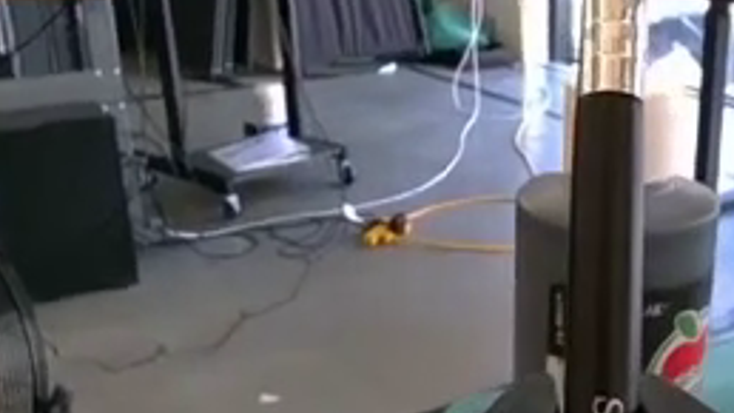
### Taking 9 meters as the threshold, is the spot at 547,9 beyond it from the camera?
A: No B: Yes
A

### distance camera the spot at 12,38
A: 2.85 meters B: 1.94 meters
A

### Tell me how far into the scene the spot at 413,348 sits, measured from the camera.
A: 2.21 meters B: 4.73 meters
A

### camera to the spot at 522,243 distance pls
A: 0.10 meters B: 0.22 meters C: 1.02 meters D: 0.47 meters
B

### ok so the spot at 4,320 and the spot at 522,257, which one is further away from the camera in this shot
A: the spot at 4,320 B: the spot at 522,257
A

### i need the depth for the spot at 402,320
A: 2.36 meters B: 1.54 meters
A

